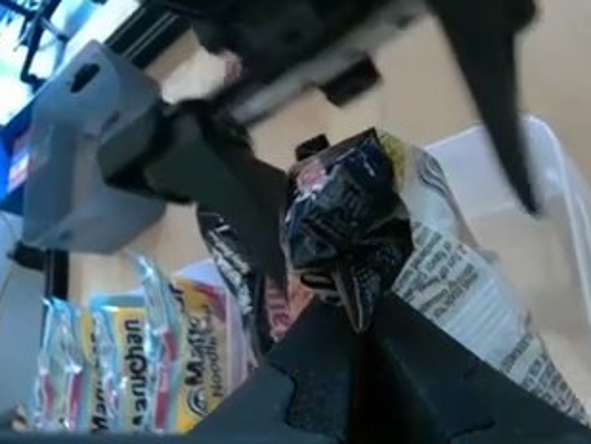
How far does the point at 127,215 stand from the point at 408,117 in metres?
0.293

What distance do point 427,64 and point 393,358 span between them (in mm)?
388

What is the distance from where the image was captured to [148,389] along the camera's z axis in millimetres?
369

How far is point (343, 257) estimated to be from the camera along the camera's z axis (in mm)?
97

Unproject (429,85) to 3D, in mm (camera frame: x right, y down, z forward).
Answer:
(93, -95, 428)

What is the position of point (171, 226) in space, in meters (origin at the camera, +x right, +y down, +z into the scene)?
(-0.119, 0.004, 0.593)

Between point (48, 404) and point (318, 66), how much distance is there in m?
0.363

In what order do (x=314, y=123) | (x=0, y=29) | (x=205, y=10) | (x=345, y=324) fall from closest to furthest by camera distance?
1. (x=345, y=324)
2. (x=205, y=10)
3. (x=314, y=123)
4. (x=0, y=29)

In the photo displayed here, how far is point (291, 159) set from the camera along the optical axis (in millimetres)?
504

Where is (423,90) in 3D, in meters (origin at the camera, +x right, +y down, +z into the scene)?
(0.089, -0.092, 0.431)

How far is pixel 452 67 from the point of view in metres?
0.419

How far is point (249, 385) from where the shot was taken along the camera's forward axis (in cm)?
6.9

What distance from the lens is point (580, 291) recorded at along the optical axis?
0.325 metres

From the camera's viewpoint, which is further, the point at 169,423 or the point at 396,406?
the point at 169,423

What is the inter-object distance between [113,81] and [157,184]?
0.495 metres

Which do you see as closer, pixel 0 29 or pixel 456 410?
pixel 456 410

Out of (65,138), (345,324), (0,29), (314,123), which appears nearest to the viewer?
(345,324)

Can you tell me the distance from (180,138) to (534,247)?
0.722ft

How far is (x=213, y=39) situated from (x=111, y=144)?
0.056m

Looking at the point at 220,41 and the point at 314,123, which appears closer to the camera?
the point at 220,41

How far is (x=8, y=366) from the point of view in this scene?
8.653 feet

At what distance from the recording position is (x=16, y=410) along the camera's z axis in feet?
8.131

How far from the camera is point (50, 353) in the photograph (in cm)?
47.0
